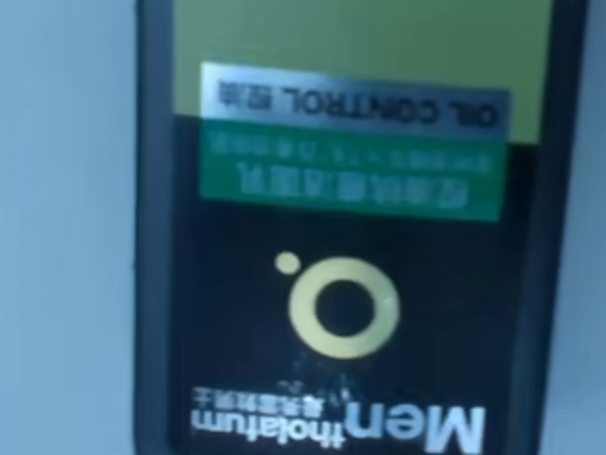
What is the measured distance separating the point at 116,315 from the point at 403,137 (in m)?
0.073

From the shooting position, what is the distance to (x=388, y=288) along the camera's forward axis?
177 millimetres

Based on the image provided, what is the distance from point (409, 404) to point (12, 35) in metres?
0.092

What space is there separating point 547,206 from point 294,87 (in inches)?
1.67

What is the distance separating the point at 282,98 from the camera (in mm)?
171

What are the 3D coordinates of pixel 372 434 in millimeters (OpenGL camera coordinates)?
(11, -33, -184)

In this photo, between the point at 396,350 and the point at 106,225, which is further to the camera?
the point at 106,225

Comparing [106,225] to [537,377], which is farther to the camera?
[106,225]

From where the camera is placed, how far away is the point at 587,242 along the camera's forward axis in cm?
21.0

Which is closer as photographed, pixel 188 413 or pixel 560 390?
pixel 188 413

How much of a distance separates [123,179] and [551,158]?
7.9 cm

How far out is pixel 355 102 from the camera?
17.0 cm

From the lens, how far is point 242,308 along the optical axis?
0.180 metres

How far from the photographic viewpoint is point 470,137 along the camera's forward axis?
17.1cm

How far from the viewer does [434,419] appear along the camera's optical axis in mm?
183

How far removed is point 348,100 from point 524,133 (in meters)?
0.027

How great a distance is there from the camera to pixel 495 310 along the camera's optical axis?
0.178 meters

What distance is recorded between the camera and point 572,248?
210 millimetres

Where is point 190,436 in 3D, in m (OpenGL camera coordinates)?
(-0.018, -0.033, -0.186)

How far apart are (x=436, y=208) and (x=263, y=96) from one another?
0.031m

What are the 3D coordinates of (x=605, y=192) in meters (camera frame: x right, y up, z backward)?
(0.055, 0.006, -0.207)
